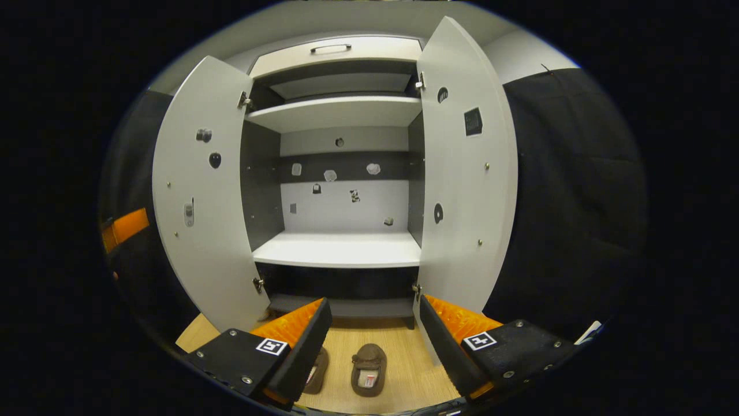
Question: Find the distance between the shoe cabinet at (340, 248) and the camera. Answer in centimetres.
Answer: 54.7 cm

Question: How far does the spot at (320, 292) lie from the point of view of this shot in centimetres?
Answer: 61.6 cm

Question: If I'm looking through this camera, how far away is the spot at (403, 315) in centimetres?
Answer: 50.1 cm

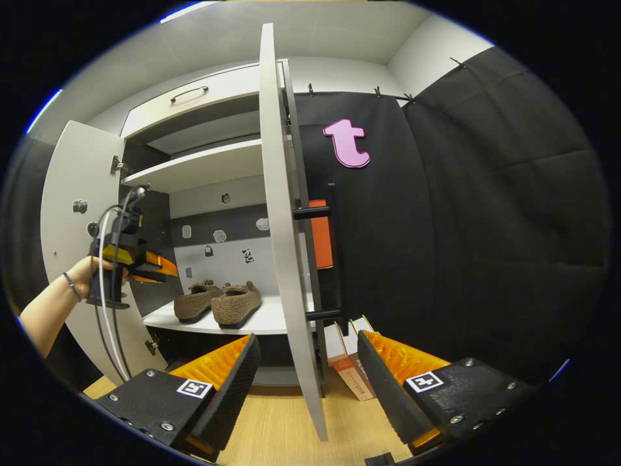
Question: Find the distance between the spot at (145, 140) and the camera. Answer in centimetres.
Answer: 44.9 cm

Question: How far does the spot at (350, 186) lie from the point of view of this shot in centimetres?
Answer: 82.4 cm

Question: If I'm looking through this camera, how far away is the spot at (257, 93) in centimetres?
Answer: 39.1 cm

